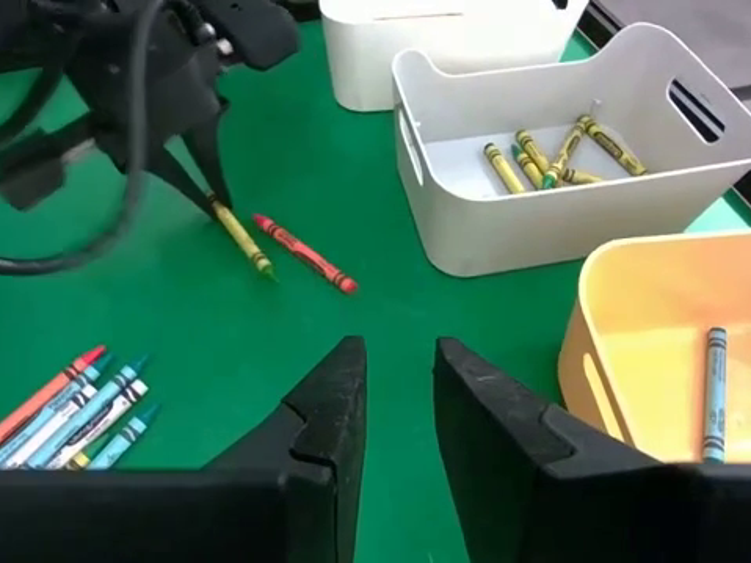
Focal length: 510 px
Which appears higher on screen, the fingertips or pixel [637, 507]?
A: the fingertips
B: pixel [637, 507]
A
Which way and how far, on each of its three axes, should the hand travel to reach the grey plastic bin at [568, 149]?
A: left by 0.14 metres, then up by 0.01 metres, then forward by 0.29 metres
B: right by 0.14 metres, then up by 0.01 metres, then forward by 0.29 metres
B
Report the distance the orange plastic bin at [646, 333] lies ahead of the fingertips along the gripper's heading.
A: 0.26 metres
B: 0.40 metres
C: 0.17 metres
C
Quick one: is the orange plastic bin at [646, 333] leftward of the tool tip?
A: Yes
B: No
B
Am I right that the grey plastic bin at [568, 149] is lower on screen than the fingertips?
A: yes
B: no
B
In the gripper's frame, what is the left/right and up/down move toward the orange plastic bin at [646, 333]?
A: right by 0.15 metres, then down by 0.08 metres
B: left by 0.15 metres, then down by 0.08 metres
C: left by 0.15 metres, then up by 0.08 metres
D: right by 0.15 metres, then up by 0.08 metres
A
